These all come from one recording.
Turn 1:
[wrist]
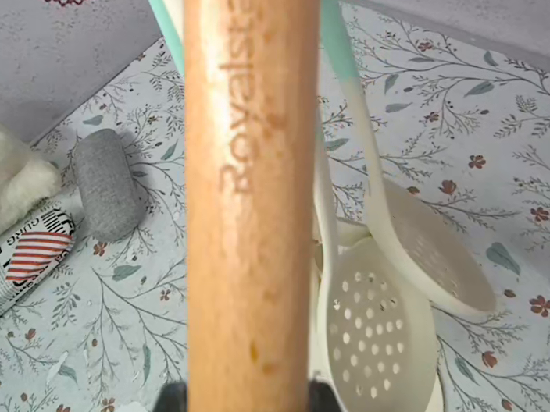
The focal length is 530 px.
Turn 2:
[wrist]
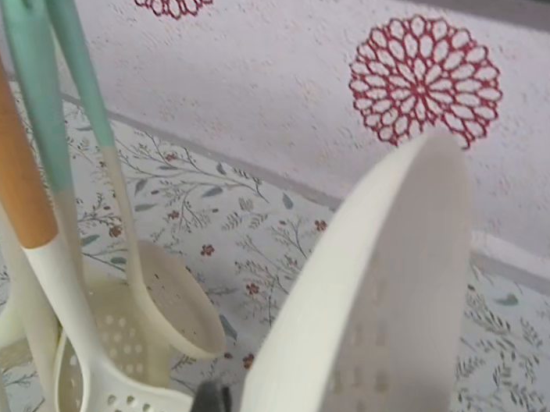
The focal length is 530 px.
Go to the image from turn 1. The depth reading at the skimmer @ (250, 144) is 0.07 m.
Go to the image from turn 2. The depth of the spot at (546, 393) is 0.55 m.
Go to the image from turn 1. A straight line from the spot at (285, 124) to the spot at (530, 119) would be 0.56 m long.
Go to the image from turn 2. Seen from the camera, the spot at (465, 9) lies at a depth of 0.54 m.
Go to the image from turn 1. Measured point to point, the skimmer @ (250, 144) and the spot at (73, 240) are 0.58 m apart.
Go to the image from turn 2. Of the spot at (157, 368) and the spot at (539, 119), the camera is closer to the spot at (157, 368).
